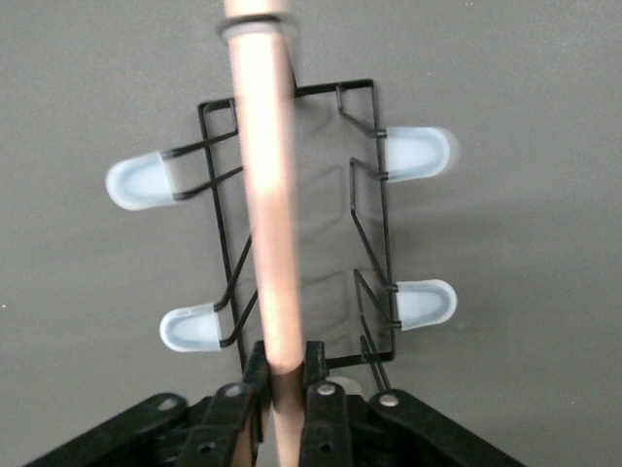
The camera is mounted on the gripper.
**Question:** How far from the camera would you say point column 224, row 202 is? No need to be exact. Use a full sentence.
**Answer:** Point column 224, row 202 has a depth from the camera of 30 centimeters.

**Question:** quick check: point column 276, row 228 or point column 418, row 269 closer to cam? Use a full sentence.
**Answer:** Of point column 276, row 228 and point column 418, row 269, the camera is closer to point column 276, row 228.

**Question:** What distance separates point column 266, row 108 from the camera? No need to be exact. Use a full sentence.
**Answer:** The camera sees point column 266, row 108 at a depth of 11 centimeters.

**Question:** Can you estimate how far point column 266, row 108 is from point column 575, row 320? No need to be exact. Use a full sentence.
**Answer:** From point column 575, row 320 to point column 266, row 108 it is 34 centimeters.

